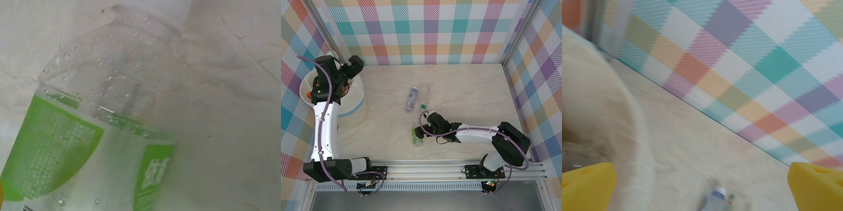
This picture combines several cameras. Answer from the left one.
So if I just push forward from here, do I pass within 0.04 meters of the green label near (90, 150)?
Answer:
yes
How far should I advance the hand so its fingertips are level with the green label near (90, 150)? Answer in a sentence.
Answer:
Along the gripper's pointing direction, the green label near (90, 150) lies ahead of the fingertips by 1.3 centimeters.
